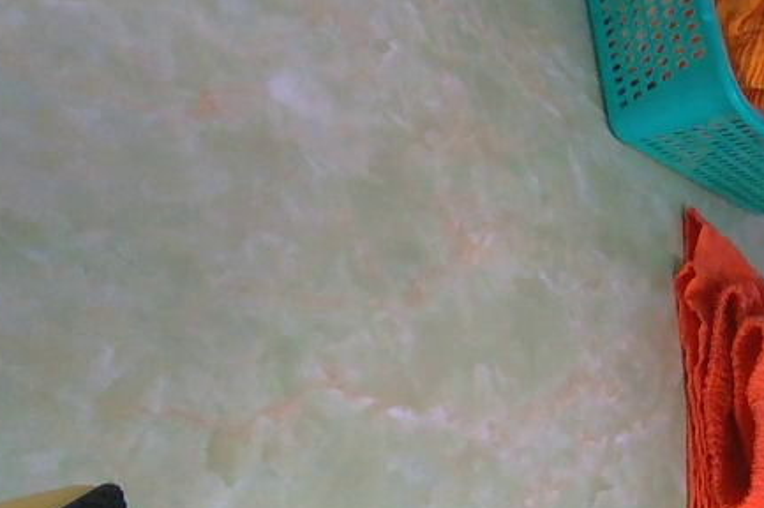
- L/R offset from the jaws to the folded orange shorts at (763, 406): 0.20 meters right
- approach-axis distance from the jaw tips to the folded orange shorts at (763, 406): 0.29 meters
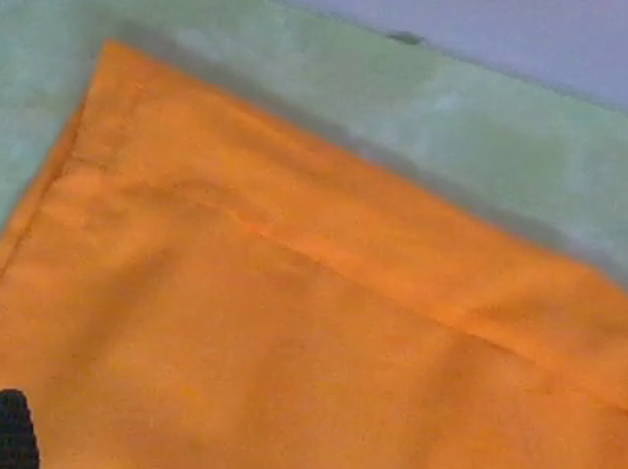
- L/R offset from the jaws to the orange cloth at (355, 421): 0.02 meters left
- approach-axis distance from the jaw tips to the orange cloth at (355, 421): 0.15 meters
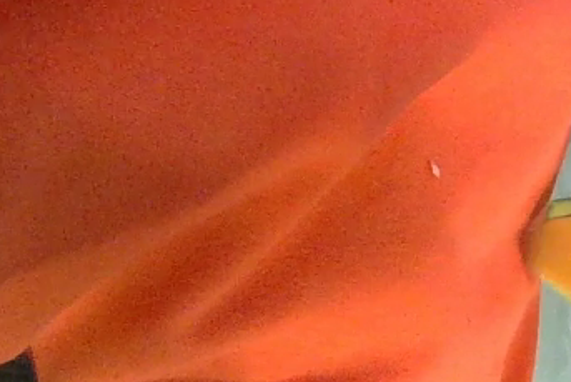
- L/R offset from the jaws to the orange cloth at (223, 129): 0.02 meters left
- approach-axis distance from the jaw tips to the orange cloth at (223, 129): 0.03 meters
